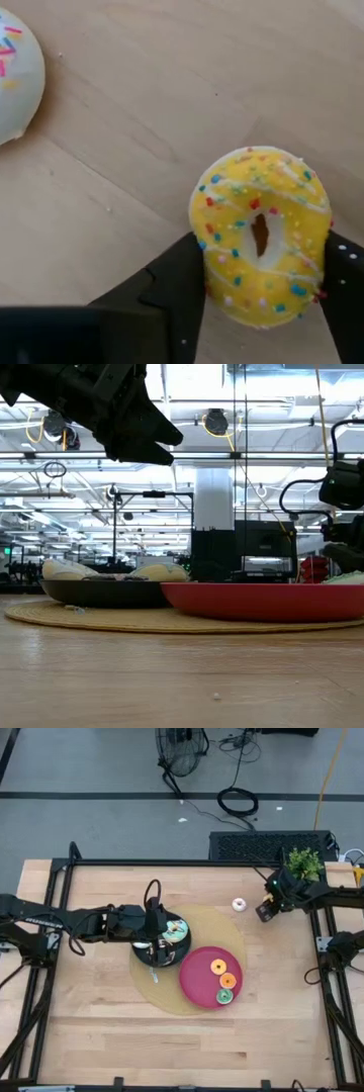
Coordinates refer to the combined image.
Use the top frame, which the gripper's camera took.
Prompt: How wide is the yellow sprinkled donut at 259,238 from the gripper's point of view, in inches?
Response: about 1.4 inches

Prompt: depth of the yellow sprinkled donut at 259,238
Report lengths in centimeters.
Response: about 9.1 centimeters

